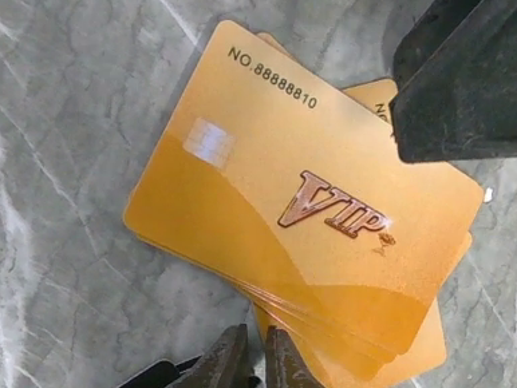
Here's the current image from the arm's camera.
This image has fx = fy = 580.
Query: How far should the jaws open to grab the card near (279, 194)? Use inches. Tell me briefly.
Result: The estimated width of the card near (279, 194) is 2.2 in.
